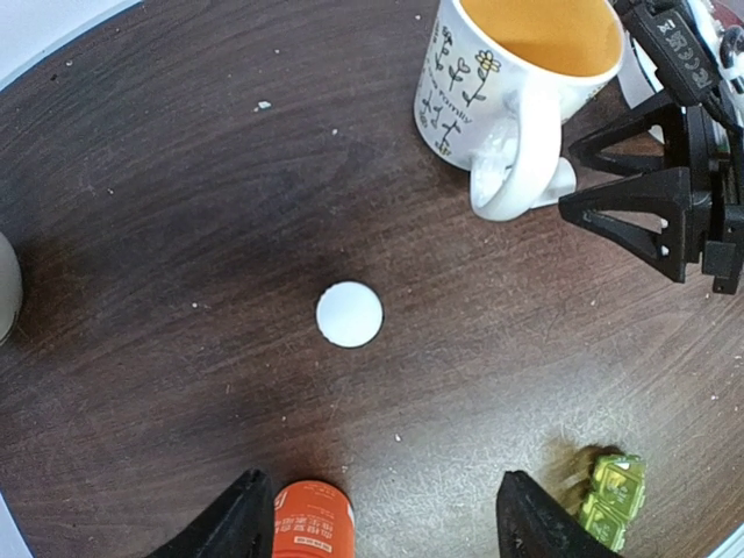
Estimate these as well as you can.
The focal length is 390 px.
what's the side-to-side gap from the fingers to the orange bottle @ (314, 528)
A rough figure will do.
Should be 4 cm left.
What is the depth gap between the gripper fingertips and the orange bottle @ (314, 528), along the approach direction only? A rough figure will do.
That'd be 4 cm.
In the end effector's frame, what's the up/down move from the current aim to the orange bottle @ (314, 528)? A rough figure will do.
Approximately 9 cm down.
